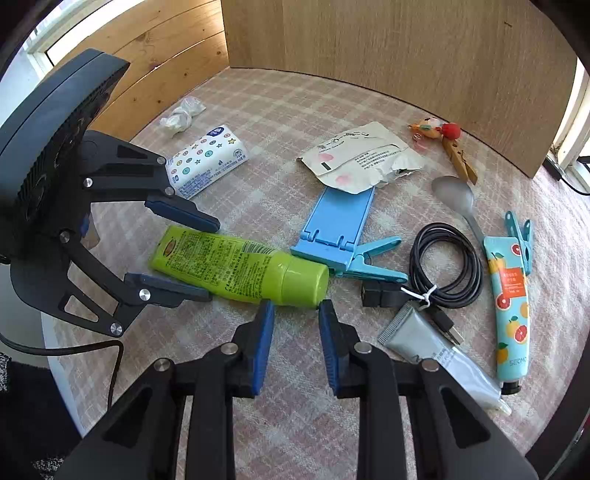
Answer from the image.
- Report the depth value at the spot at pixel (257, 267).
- 13.1 cm
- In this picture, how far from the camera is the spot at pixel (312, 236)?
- 14.1 cm
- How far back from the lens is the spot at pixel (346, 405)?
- 10.7 cm
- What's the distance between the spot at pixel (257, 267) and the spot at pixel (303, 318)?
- 4.1 cm
